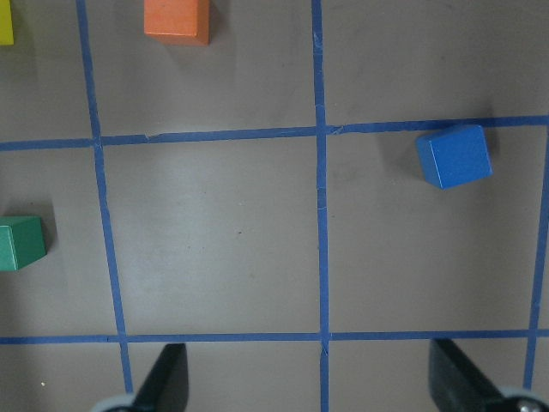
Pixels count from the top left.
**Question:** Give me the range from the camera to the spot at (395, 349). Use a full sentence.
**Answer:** The spot at (395, 349) is at a depth of 46.8 cm.

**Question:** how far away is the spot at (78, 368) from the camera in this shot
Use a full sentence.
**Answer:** Relative to the camera, the spot at (78, 368) sits at a depth of 50.0 cm.

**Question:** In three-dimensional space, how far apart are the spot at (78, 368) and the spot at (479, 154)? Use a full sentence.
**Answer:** In the real scene, the spot at (78, 368) and the spot at (479, 154) are separated by 52.1 cm, point to point.

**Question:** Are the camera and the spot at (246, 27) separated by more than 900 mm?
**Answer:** no

